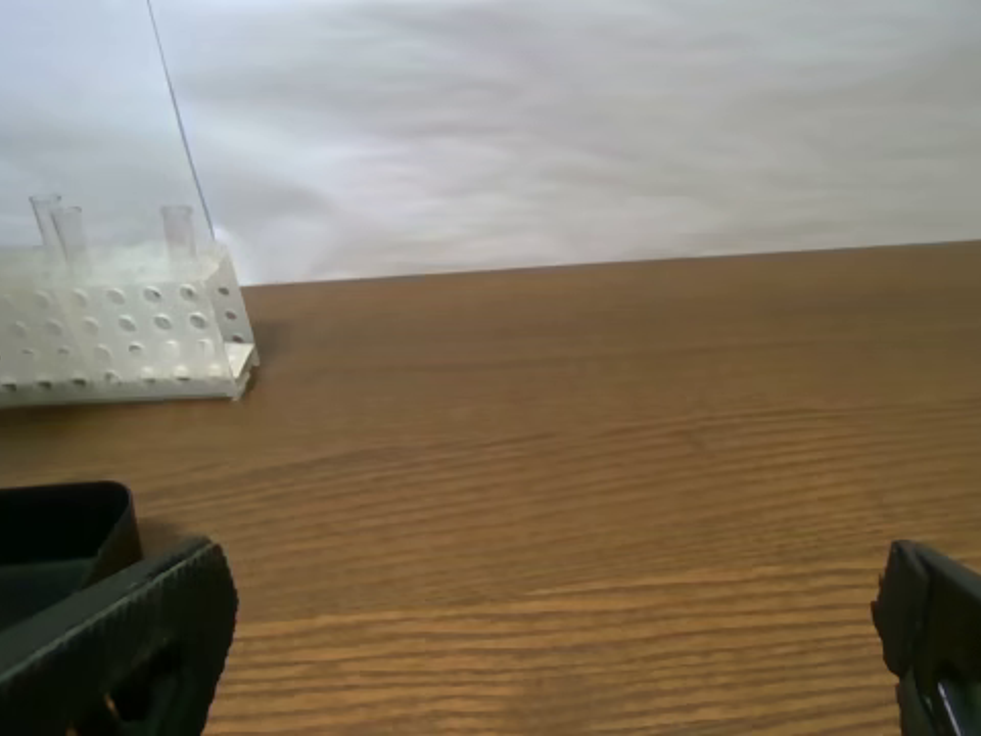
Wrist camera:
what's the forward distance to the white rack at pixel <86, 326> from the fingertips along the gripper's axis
12.1 in
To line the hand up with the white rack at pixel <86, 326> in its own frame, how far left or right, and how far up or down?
11.8 in left and 3.9 in down
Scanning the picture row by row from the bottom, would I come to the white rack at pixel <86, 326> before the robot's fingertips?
no
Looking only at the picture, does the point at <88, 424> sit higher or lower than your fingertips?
higher
